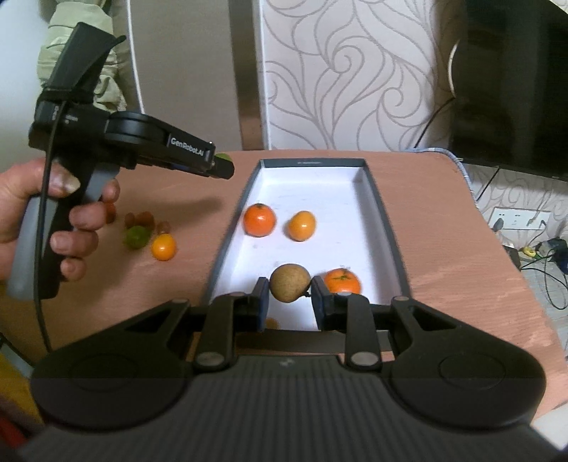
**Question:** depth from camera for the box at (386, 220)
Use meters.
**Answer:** 0.283 m

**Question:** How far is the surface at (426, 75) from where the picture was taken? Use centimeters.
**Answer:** 50.8 cm

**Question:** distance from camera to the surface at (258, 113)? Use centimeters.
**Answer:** 56.6 cm

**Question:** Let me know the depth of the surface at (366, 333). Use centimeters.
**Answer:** 6.8 cm

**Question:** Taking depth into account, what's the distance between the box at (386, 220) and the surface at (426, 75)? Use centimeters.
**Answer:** 47.4 cm

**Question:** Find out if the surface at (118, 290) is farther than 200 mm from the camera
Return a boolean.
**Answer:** True

